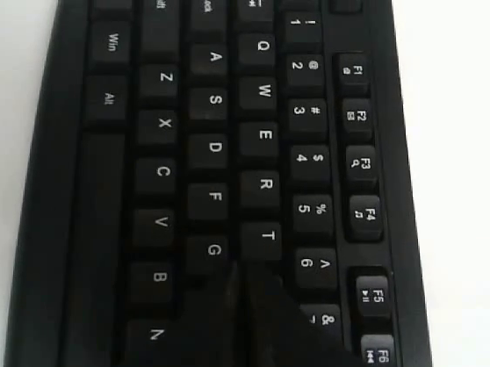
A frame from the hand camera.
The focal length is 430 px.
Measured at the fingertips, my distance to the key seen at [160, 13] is 12.2 centimetres.
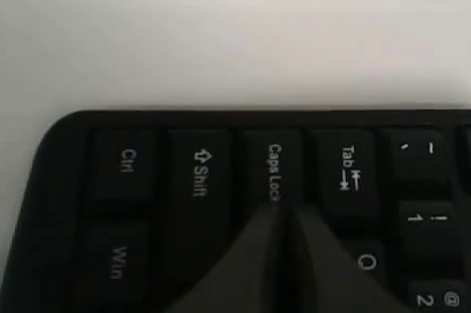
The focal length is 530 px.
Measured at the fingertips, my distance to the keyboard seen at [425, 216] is 3.8 centimetres.
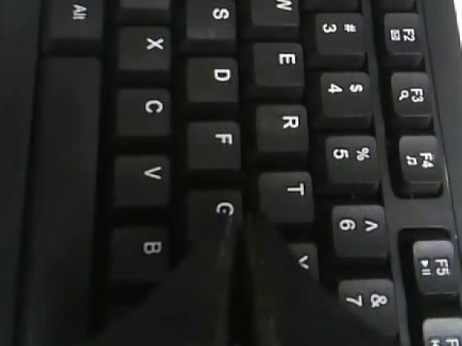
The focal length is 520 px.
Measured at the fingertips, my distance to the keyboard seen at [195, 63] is 6.1 centimetres.
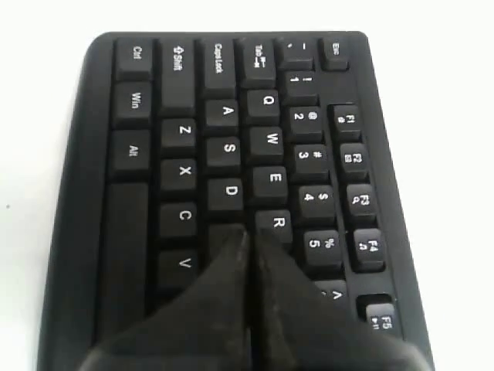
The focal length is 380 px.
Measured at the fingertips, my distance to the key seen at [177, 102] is 8.6 centimetres.
